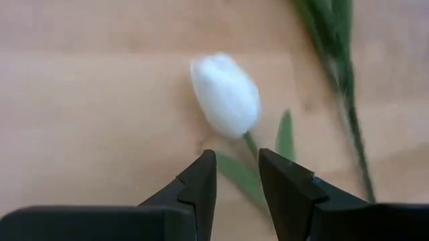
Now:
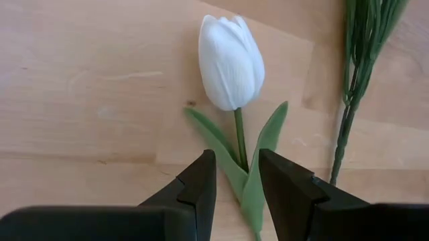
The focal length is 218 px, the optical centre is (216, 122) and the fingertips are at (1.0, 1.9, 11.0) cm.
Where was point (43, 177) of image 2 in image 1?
out of view
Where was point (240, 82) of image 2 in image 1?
[240, 105]
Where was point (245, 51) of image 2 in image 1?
[237, 77]
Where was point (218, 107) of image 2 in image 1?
[229, 136]
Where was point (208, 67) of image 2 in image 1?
[208, 101]
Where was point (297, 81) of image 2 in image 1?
[290, 90]
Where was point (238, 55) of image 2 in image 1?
[232, 82]
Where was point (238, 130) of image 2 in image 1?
[254, 152]
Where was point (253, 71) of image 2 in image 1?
[249, 92]
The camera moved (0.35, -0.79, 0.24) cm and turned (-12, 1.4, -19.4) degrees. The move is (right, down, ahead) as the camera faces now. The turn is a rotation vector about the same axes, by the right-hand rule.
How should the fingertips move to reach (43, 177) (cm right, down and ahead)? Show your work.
Match in image 1: out of view, so can't triangulate
Estimated depth ~ 10.9 cm
Right of the camera ~ -8.8 cm
Down from the camera ~ 2.8 cm
Offset = (right, down, depth) - fingertips = (-8.8, 2.8, 10.9) - (1.0, 1.9, 11.0) = (-9.8, 0.9, -0.1) cm
Is that point where the fingertips would close? no
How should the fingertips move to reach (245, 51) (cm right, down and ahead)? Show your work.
Match in image 1: (237, 77)
Lens distortion: small
With the camera's turn undone = (237, 77) rotated by (12, -1.4, 19.4) degrees = (255, 37)
Parallax in y = 37 - 51 = -14 px
Pixels from centre = 37 - 122 = -85 px
Depth = (focal length * move down - pixels from centre * move ahead) / parallax = (218 * (-0.79) - (-85) * 0.24) / (-14) = (-172.22 - (-20.4)) / (-14) = -151.82 / (-14) = 10.8 cm
Right of the camera = (x - centre x) * depth / focal length = (245 - 216) * 10.8 / 218 = 1.4 cm
Down from the camera = (y - centre y) * depth / focal length = (51 - 122) * 10.8 / 218 = -3.5 cm
Offset = (right, down, depth) - fingertips = (1.4, -3.5, 10.8) - (1.0, 1.9, 11.0) = (0.4, -5.4, -0.2) cm
Is that point where the fingertips would close? no
